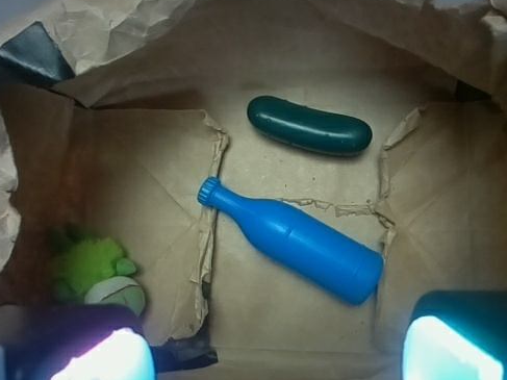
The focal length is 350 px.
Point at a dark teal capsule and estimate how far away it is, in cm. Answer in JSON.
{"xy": [308, 126], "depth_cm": 19.1}
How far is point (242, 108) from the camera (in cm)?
21.3
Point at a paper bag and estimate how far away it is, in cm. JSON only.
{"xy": [34, 191], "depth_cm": 18.9}
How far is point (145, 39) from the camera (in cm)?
12.7
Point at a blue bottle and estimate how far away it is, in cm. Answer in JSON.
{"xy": [296, 244], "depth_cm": 18.3}
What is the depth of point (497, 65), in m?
0.118
